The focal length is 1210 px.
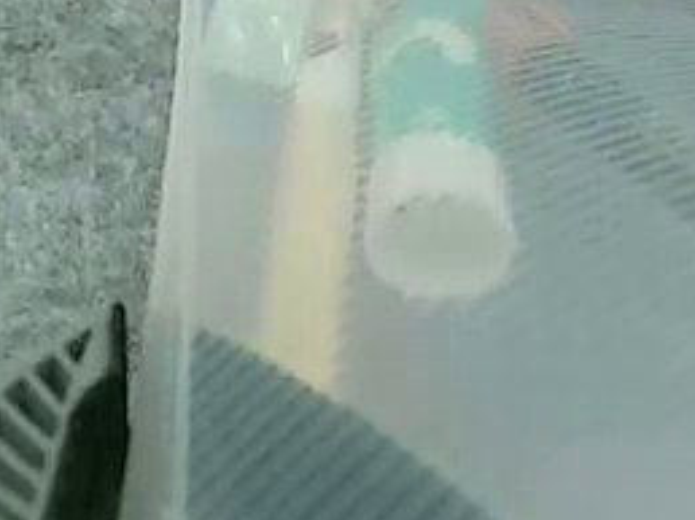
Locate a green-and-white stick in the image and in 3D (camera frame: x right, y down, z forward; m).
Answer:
(432, 133), at (0.014, -0.022, 0.208)

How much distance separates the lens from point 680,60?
0.234 meters

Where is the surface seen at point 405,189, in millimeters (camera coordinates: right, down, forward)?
(9, -12, 202)

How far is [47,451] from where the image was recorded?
0.336 feet

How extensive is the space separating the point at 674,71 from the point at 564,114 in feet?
0.094

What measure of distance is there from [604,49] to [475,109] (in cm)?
3.4

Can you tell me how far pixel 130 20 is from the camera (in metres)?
0.237

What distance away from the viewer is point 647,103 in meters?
0.224

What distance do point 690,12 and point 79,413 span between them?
17.5cm

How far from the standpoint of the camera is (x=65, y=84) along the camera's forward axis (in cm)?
23.7

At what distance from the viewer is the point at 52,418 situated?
0.107m

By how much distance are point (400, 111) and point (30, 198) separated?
0.260 feet

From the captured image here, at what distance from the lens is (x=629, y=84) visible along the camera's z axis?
0.740 ft

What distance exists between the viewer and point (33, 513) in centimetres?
9.5

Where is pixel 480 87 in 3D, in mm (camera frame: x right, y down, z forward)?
(24, -30, 216)
